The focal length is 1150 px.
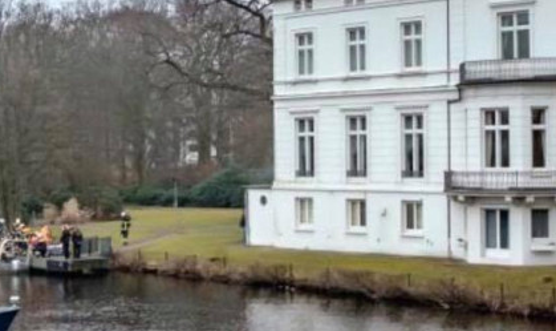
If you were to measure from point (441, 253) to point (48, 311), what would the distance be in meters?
12.4

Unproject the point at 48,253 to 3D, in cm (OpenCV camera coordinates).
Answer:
(-871, 332, 4377)

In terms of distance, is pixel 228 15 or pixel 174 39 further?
pixel 174 39

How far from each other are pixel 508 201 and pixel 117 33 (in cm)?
4125

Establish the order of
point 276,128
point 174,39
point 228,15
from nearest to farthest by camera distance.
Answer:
1. point 276,128
2. point 228,15
3. point 174,39

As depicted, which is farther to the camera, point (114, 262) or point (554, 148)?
point (114, 262)

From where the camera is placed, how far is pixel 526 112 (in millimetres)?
34400

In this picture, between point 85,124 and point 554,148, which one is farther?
point 85,124

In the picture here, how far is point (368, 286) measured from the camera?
33.2 metres

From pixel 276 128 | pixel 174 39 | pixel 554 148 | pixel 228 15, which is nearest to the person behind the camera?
pixel 554 148

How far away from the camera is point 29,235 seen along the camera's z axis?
47190mm

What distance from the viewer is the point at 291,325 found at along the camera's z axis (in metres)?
29.3

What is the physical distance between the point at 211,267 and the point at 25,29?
32.2 m

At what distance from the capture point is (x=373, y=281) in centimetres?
3314

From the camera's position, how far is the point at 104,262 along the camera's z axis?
4193cm

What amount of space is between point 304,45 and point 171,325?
14072mm

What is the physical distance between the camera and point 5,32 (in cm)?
6622

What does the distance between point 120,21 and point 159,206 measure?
48.9 feet

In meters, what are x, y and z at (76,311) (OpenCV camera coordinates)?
(-5.72, 4.14, 32.70)

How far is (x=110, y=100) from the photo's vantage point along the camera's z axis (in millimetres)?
66885

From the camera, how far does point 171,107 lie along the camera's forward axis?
226 ft

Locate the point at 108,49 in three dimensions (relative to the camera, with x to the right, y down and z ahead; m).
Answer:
(-10.04, -6.82, 68.22)

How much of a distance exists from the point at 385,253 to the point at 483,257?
395 centimetres
